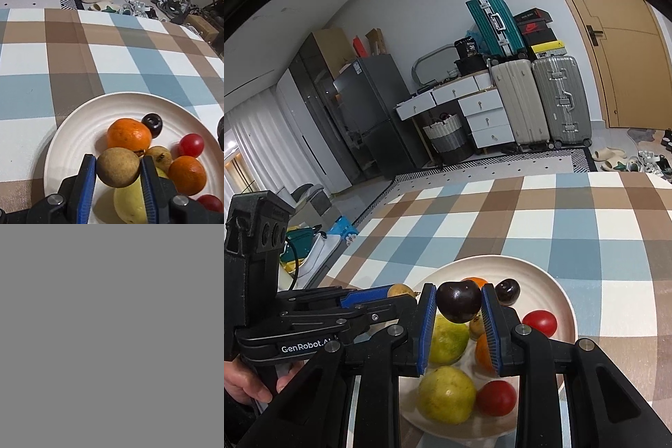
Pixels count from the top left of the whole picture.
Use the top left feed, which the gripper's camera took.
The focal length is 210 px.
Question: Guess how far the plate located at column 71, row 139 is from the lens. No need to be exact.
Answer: ~226 mm

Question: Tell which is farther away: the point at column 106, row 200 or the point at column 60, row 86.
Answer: the point at column 60, row 86

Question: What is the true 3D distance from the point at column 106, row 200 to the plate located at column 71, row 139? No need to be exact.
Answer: ~79 mm

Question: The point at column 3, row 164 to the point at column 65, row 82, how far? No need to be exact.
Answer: ~153 mm

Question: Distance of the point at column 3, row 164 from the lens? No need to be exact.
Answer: ~201 mm

